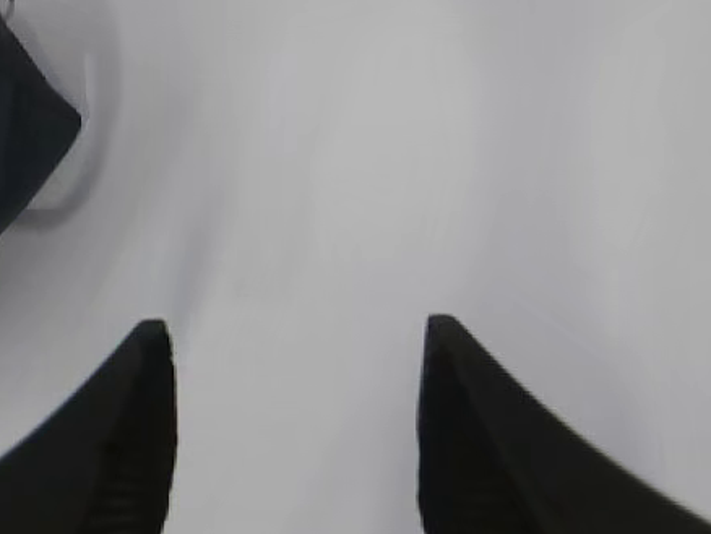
Quick check: how far is the spot at (637, 375) from the spot at (7, 492)?
Options: 44 centimetres | 29 centimetres
44 centimetres
Range to the spot at (245, 198)?
Options: 47 centimetres | 21 centimetres | 10 centimetres
47 centimetres
Estimate the camera's range to the spot at (637, 375).
Options: 26 centimetres | 14 centimetres | 47 centimetres
47 centimetres
From this vantage point, how far off is the spot at (586, 307)?
Options: 22 centimetres | 48 centimetres
48 centimetres
Give me the depth of the spot at (542, 375).
Options: 47 centimetres | 29 centimetres | 75 centimetres | 119 centimetres
47 centimetres
Tell me the distance from the viewpoint to the spot at (67, 356).
Options: 22 centimetres | 44 centimetres
44 centimetres
What's the camera depth reading for the spot at (603, 193)?
Options: 9 centimetres | 49 centimetres | 27 centimetres | 15 centimetres
49 centimetres
